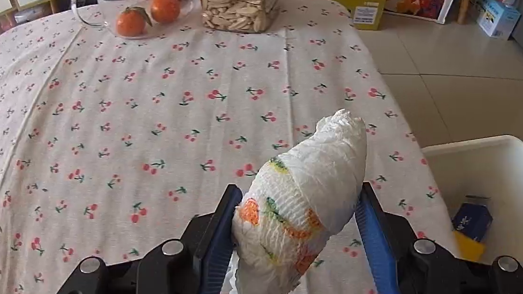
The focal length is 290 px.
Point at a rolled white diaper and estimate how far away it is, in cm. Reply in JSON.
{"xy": [305, 219], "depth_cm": 8.7}
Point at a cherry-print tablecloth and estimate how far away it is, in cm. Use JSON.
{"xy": [116, 139], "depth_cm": 22.7}
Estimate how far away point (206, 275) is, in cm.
6.7
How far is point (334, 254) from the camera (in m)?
0.184
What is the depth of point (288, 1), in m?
0.387
